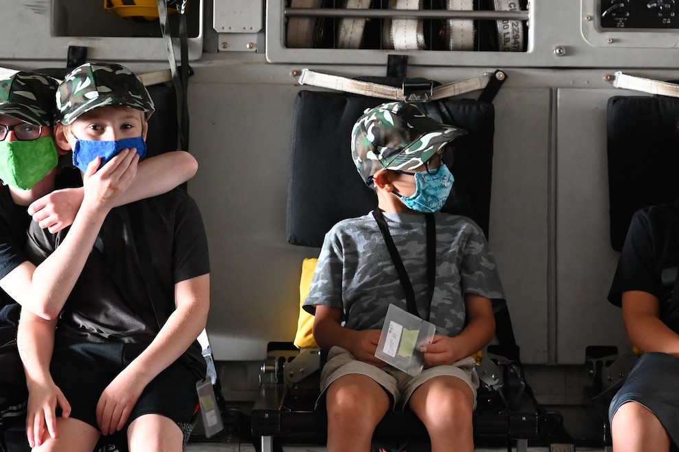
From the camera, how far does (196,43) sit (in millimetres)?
3609

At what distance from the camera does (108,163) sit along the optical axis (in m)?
2.74

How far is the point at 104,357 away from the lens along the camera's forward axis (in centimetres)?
272

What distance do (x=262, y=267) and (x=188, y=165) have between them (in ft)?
2.25

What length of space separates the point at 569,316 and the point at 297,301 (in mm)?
900

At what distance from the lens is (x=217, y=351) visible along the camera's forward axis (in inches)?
138

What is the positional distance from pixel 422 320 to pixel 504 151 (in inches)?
35.3

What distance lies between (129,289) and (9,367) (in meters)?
0.36

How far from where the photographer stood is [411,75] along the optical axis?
3.55 metres

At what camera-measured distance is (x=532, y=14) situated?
140 inches

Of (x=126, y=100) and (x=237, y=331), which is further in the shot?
(x=237, y=331)

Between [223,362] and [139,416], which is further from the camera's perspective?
[223,362]

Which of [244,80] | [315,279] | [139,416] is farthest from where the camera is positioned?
[244,80]

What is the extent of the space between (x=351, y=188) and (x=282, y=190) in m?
0.28

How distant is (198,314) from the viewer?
2.73 m

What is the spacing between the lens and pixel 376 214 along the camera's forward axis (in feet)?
10.2

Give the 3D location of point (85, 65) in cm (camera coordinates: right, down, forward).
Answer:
(-66, -41, 286)

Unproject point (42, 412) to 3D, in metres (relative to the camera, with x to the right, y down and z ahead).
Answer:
(-0.69, 0.44, 2.51)

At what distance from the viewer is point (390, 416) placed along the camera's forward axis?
2692mm

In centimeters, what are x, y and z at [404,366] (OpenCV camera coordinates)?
(17, 37, 279)

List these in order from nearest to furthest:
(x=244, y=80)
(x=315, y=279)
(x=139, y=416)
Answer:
1. (x=139, y=416)
2. (x=315, y=279)
3. (x=244, y=80)

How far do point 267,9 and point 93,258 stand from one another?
118 cm

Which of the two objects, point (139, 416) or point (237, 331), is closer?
point (139, 416)
